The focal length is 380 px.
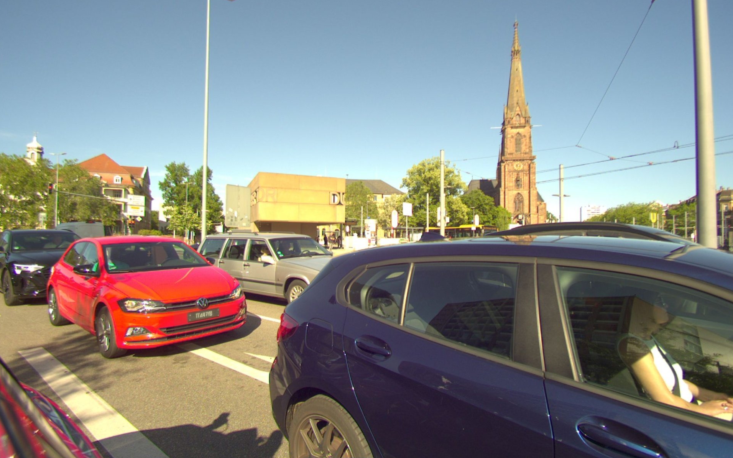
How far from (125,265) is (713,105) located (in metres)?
10.3

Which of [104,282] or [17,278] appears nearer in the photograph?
[104,282]

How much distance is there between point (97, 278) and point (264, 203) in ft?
111

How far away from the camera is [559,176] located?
30.5 metres

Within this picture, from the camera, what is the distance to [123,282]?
4.51m

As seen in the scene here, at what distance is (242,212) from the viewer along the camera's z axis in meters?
15.3

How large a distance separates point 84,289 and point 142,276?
33.1 inches

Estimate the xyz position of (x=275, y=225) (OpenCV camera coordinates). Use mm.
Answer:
(-10000, -388, 41548)

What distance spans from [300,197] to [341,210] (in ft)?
15.0

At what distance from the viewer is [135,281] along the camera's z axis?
4.57 metres

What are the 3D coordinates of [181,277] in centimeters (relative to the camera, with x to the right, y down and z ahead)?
(-243, 62, 498)

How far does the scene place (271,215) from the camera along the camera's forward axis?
125 feet

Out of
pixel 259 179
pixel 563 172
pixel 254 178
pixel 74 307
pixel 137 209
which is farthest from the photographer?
pixel 137 209

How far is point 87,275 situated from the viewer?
502 centimetres

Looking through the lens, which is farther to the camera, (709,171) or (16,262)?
(16,262)

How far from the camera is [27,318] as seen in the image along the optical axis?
22.0 feet

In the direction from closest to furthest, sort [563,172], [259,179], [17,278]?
1. [17,278]
2. [563,172]
3. [259,179]

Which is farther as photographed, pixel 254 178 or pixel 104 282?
pixel 254 178

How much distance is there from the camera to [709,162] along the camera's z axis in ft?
22.0

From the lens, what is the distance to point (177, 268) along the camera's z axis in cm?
531

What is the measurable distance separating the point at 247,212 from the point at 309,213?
24067mm

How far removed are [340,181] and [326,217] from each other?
4061 mm

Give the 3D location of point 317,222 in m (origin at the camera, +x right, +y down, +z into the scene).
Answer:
(-5.16, -0.64, 39.82)
